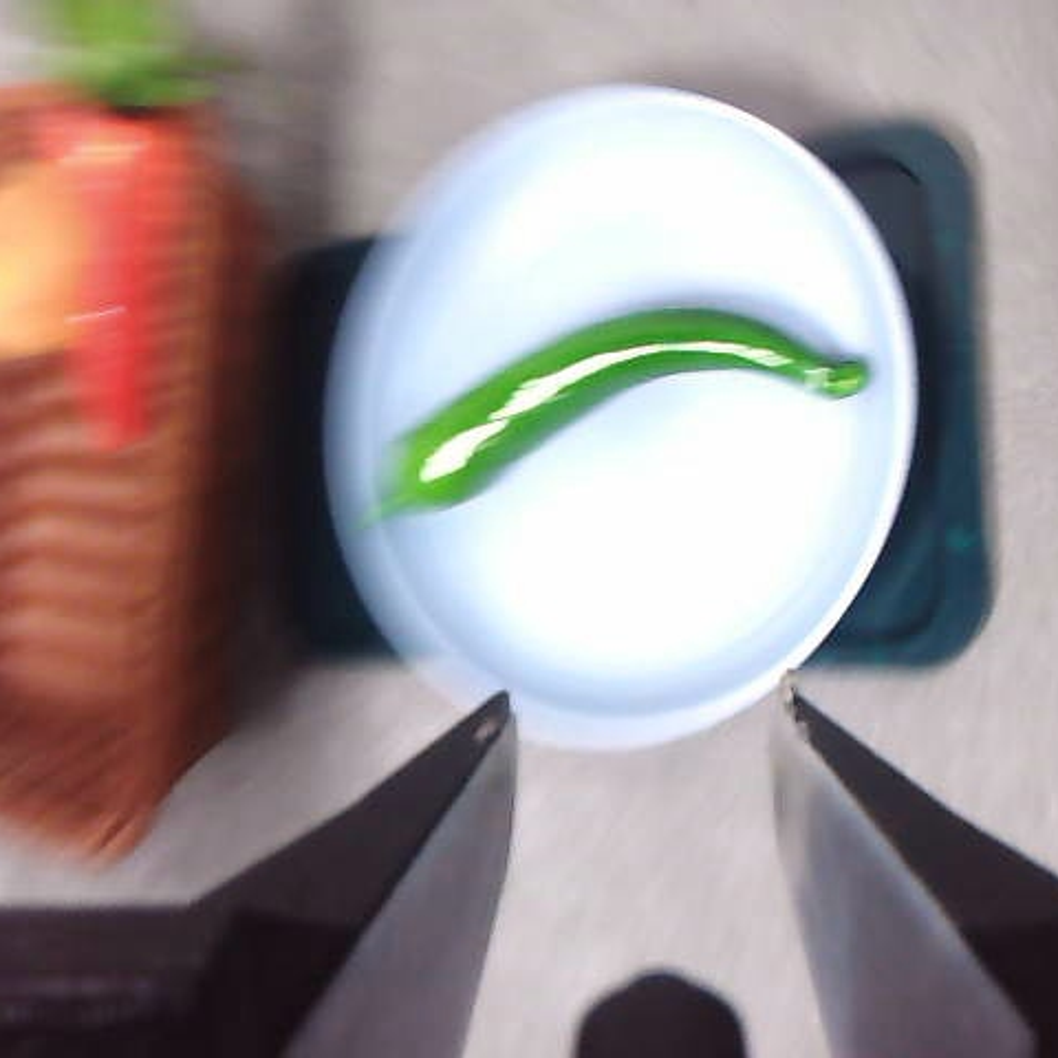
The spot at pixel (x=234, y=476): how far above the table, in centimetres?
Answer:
Its height is 2.0 cm.
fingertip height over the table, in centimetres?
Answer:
The drop is 18.3 cm.
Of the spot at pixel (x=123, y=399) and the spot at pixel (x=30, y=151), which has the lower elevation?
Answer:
It's the spot at pixel (x=123, y=399).
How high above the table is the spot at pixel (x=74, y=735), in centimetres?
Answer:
It's 2.0 cm up.
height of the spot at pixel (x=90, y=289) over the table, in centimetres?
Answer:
It's 5.9 cm up.
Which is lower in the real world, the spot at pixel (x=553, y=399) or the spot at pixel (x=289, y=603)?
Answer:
It's the spot at pixel (x=289, y=603).
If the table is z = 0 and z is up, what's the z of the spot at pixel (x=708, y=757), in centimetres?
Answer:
It's 0.0 cm up.
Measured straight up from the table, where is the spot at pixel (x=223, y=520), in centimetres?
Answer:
Its height is 2.6 cm.
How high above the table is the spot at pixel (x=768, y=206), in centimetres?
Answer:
Its height is 1.9 cm.
